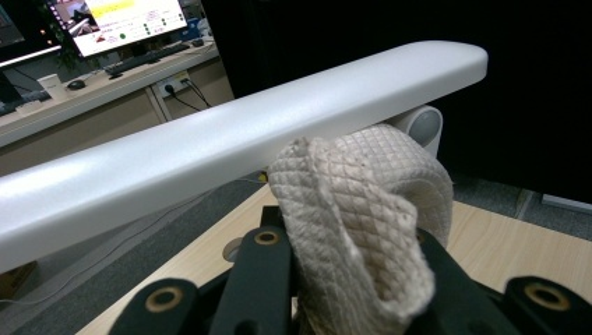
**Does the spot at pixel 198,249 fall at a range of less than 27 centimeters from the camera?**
No.

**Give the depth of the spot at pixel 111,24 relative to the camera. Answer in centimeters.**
159.5 centimeters.

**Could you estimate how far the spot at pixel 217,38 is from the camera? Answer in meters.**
1.331 meters.

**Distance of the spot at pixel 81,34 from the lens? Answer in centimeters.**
154.1 centimeters.

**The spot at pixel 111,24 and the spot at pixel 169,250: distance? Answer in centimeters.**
122.8 centimeters.

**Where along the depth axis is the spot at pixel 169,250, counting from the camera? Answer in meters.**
1.488 meters.

